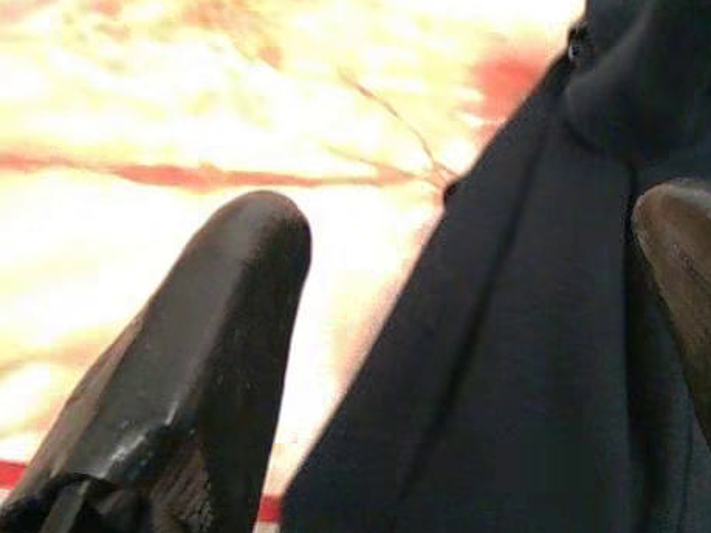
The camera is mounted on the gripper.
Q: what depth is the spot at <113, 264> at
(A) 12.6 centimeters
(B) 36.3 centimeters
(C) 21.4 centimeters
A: C
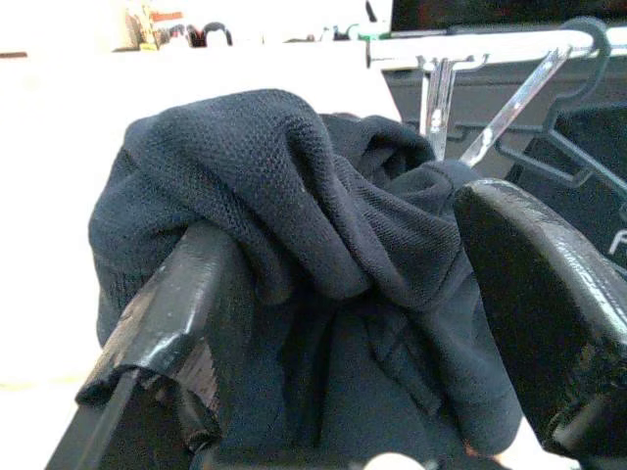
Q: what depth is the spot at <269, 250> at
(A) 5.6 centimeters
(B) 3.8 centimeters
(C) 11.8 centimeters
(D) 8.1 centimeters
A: D
